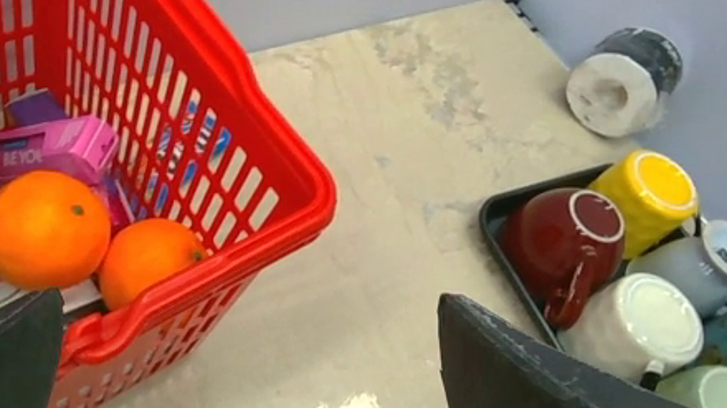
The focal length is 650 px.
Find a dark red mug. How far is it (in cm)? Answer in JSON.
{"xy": [564, 238], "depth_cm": 58.8}
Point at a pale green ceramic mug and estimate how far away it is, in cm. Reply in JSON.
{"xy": [722, 392], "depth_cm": 50.7}
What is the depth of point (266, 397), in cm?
50.8
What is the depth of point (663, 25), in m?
0.775
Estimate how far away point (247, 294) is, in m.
0.553
